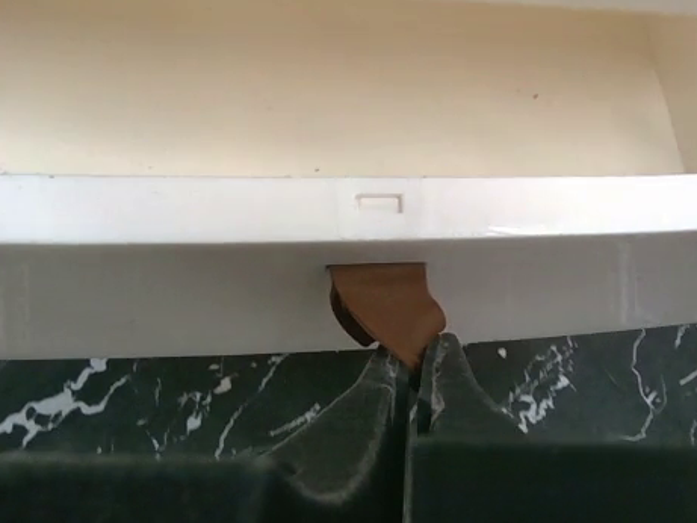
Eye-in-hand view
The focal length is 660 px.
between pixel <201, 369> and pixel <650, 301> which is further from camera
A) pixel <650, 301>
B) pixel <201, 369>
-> B)
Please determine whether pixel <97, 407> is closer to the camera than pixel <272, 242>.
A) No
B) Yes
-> A)
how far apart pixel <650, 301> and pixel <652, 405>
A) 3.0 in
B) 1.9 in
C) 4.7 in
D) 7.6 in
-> D)
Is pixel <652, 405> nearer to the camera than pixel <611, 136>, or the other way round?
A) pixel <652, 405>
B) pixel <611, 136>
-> B)
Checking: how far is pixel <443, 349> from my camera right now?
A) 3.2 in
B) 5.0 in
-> B)
